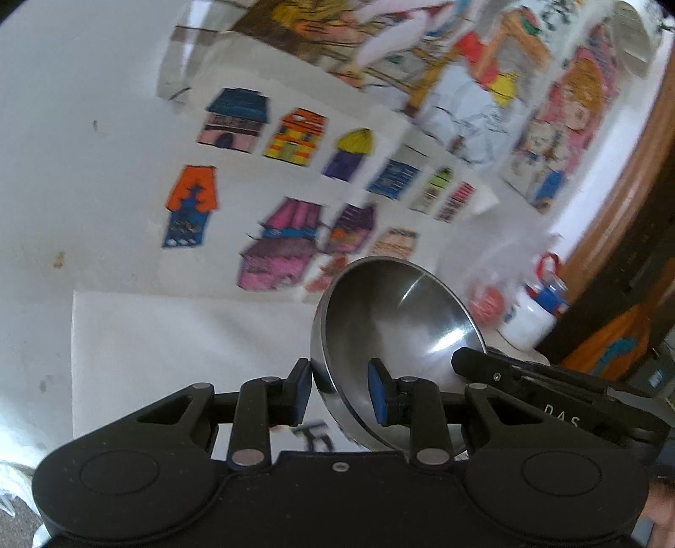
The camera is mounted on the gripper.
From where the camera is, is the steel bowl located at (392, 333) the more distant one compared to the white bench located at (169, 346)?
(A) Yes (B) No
(B) No
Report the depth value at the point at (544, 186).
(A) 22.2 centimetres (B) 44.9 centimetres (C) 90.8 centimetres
(B) 44.9 centimetres
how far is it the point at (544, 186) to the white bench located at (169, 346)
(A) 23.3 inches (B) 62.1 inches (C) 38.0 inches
(A) 23.3 inches
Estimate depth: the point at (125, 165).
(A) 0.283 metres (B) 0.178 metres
(B) 0.178 metres
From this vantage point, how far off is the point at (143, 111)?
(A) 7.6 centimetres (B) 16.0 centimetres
(B) 16.0 centimetres
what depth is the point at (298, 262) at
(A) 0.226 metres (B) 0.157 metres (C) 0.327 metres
(C) 0.327 metres
